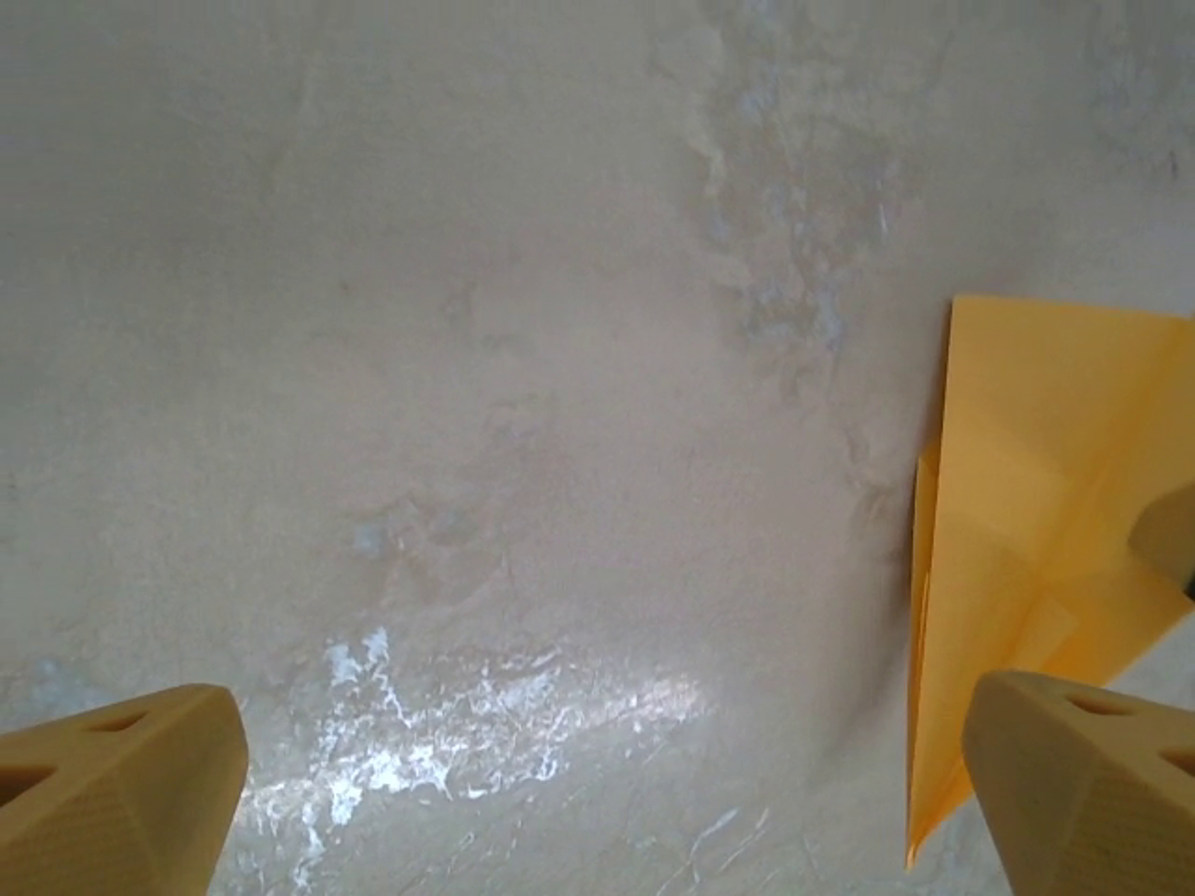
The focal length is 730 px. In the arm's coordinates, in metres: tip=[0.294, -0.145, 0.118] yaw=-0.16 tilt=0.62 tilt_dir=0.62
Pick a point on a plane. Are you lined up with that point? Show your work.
Plane: at (1046, 486)
Going straight down, the gripper lands at: (410, 565)
Error right in the picture ≈ 0.214 m
Error up in the picture ≈ 0.015 m
Picture right, in the arm's axes = (cos(yaw), sin(yaw)) = (cos(-0.16), sin(-0.16)) = (0.987, -0.159)
Picture up, in the arm's axes = (-sin(yaw), cos(yaw)) = (0.159, 0.987)
Move = error right × picture right + error up × picture up = 0.214 × (0.987, -0.159) + 0.015 × (0.159, 0.987) = (0.214, -0.019) m
Target = tip + move = (0.294, -0.145) + (0.214, -0.019) = (0.508, -0.164) m
Distance to move = √(0.214² + (-0.019)²) = 0.215 m
Lined up (within 0.02 m)? 0.215 ≥ 0.02, so no
